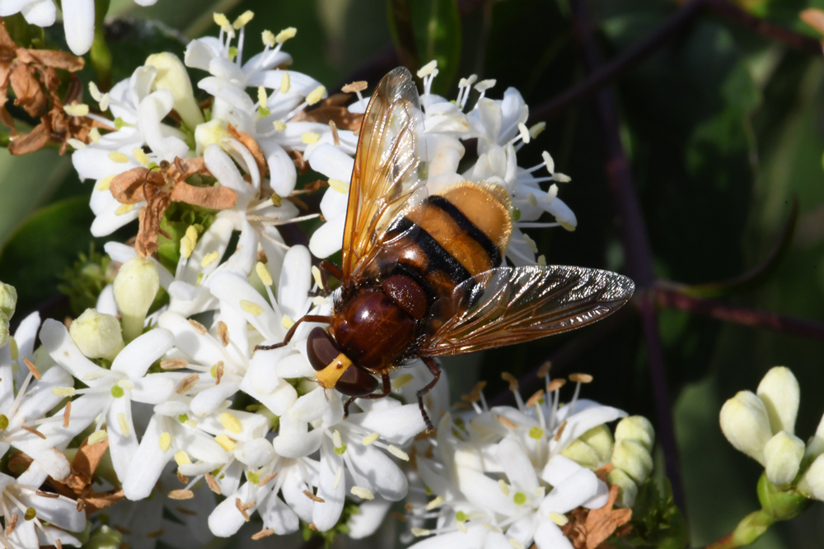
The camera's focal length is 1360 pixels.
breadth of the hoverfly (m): 0.02
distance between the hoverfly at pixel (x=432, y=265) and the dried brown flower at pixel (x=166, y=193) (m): 0.02
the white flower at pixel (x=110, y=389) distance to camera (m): 0.10
